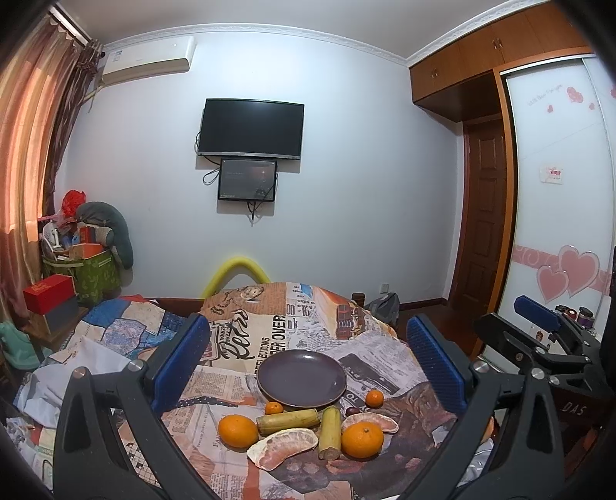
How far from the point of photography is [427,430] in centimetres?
30.5

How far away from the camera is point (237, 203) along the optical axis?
161.4 centimetres

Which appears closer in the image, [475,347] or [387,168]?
[475,347]

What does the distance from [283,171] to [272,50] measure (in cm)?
109.4

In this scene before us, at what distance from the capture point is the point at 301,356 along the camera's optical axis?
1.770 ft

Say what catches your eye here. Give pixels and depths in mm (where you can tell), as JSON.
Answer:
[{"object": "empty dark purple plate", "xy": [301, 378], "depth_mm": 472}, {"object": "newspaper-print cloth", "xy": [270, 331], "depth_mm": 712}, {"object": "red box", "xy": [48, 292]}, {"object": "small dark fruit", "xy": [351, 410], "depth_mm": 360}]

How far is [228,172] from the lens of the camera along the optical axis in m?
1.48

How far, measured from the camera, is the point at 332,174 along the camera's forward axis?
1750mm

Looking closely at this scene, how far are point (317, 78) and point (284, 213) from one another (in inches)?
45.63

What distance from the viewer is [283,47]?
1.43m

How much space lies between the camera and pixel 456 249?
2175 millimetres

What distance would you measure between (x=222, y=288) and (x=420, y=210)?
6.042 ft

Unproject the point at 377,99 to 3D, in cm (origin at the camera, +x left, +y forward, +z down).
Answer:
(-59.6, 171.9, -129.7)

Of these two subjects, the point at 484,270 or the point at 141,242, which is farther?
the point at 484,270

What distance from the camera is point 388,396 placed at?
411 millimetres

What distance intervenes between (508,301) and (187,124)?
246.2cm

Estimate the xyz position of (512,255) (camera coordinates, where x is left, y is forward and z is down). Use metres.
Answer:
(-1.226, 1.037, 0.045)

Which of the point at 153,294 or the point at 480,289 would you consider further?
the point at 480,289
